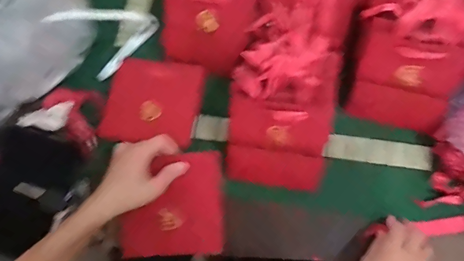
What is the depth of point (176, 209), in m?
0.471
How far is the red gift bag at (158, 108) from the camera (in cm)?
55.8
